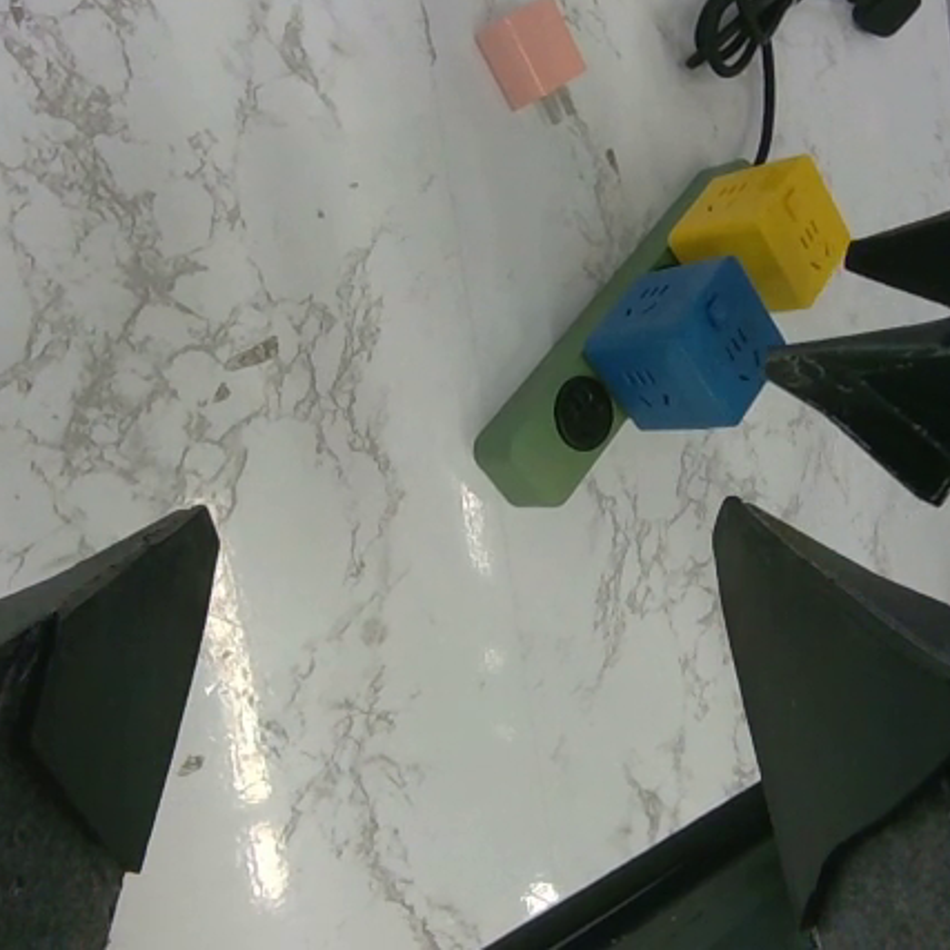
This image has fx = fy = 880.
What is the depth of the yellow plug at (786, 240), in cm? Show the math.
True size ≈ 8.0 cm
Edges: (709, 182), (832, 274)
Size in the image = sqrt((832 - 709)^2 + (274 - 182)^2) = 154 px
Distance = focal length * true size / size in the image = 880 * 8.0 / 154 = 45.7 cm
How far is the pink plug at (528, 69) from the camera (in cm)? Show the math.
True size ≈ 4.2 cm
Edges: (500, 84), (575, 46)
Size in the image = sqrt((575 - 500)^2 + (84 - 46)^2) = 84 px
Distance = focal length * true size / size in the image = 880 * 4.2 / 84 = 44.0 cm
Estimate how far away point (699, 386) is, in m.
0.388
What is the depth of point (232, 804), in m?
0.355
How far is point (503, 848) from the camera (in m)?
0.429
